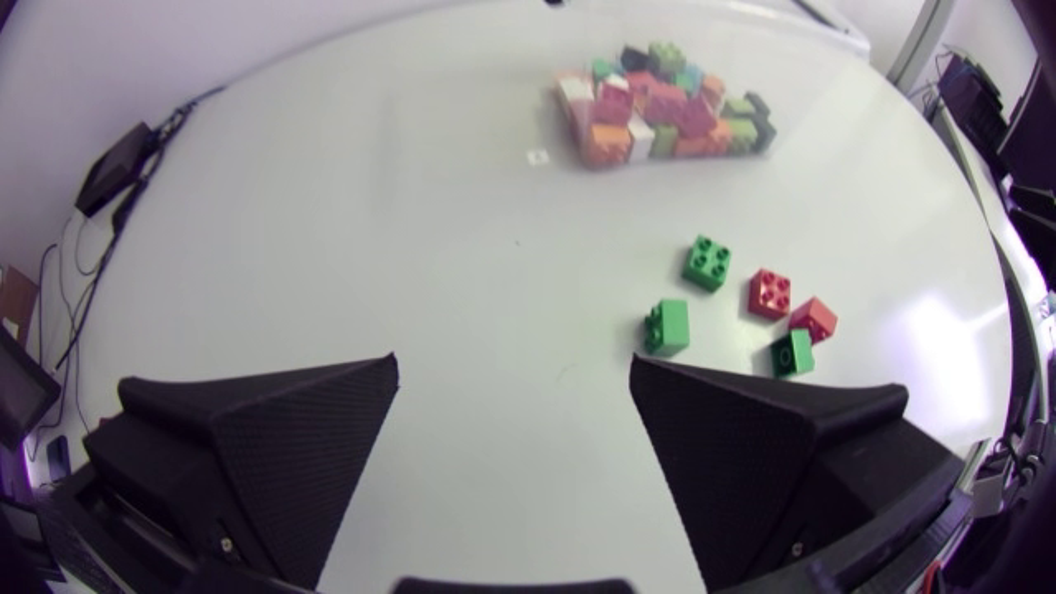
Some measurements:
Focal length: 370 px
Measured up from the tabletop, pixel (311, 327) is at 0.000 m.
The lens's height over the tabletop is 0.255 m.
